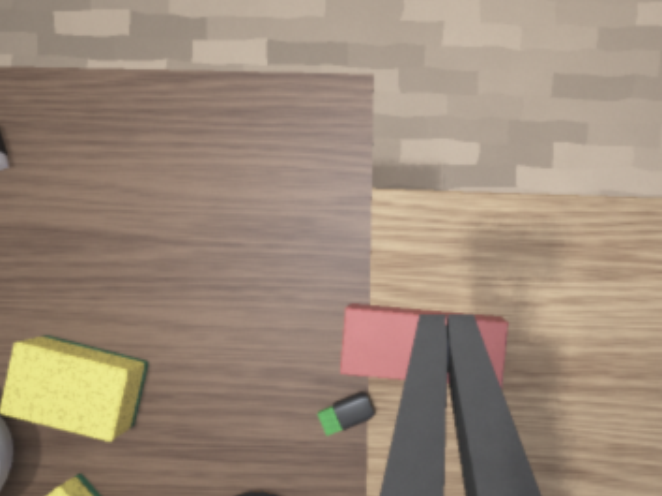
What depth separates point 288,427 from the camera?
0.43 m

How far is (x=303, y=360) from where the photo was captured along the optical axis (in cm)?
42.3

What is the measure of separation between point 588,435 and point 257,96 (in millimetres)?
428

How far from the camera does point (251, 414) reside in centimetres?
43.4

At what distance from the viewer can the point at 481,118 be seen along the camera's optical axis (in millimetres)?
1033

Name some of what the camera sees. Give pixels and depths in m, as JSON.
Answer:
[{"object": "block", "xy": [391, 339], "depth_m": 0.372}, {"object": "sponge", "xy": [73, 386], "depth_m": 0.429}, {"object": "plug", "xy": [346, 412], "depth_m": 0.400}]

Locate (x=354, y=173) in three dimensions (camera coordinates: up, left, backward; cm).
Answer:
(6.6, -2.5, -41.3)

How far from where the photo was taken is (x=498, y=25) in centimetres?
102.5

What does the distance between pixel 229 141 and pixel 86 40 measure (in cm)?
99.4

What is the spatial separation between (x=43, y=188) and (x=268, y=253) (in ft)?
0.69

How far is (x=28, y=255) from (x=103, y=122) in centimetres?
13.9

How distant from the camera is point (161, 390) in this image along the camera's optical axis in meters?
0.45

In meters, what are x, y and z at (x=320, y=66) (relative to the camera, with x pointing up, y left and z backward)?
(0.423, 0.011, -1.111)

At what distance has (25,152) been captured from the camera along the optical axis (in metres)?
0.47

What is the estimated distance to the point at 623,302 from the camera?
1.194 feet
